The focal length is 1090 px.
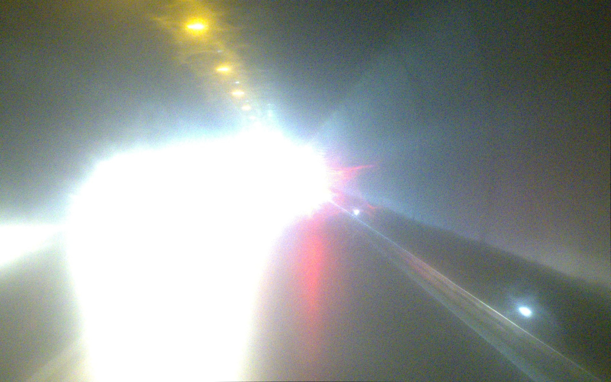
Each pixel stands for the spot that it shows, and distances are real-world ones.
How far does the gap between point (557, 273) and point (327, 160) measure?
1440 cm

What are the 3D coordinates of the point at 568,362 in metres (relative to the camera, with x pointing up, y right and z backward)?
(-1.34, 2.04, -8.40)

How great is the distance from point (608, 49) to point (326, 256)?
617 inches

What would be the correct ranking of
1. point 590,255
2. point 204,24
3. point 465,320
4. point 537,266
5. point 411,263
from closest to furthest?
point 465,320, point 590,255, point 537,266, point 411,263, point 204,24

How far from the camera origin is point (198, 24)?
84.2ft

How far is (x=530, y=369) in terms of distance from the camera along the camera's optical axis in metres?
8.19

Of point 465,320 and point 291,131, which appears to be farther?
point 291,131

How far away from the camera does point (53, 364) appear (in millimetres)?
8153

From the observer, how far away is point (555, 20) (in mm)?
14027

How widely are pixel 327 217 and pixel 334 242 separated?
648 mm

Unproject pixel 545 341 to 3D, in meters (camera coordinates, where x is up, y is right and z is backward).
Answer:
(-1.28, 2.04, -9.16)

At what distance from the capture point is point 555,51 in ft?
47.5

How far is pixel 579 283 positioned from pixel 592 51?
265 cm

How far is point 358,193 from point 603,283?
1572cm

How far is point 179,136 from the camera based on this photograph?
99.6 feet

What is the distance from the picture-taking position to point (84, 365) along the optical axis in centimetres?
825

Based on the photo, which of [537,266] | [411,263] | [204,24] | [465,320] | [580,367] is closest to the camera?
[580,367]

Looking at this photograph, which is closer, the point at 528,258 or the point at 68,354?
the point at 68,354

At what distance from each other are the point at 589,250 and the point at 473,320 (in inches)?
105

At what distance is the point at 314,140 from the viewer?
27071 millimetres

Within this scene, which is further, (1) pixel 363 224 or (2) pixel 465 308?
(1) pixel 363 224

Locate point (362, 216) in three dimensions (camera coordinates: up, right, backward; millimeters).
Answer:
(-739, 1481, -27118)

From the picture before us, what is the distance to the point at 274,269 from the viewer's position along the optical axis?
89.2ft
